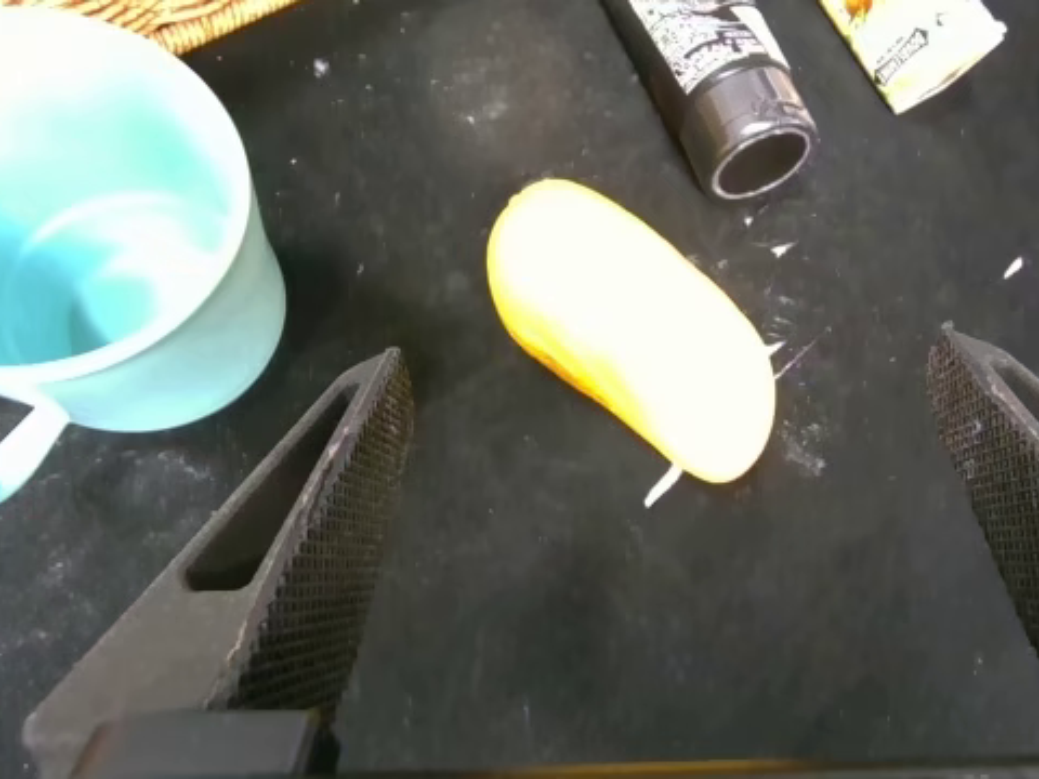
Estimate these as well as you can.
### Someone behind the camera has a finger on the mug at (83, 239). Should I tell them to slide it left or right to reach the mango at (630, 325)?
right

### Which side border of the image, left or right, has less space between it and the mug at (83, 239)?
left

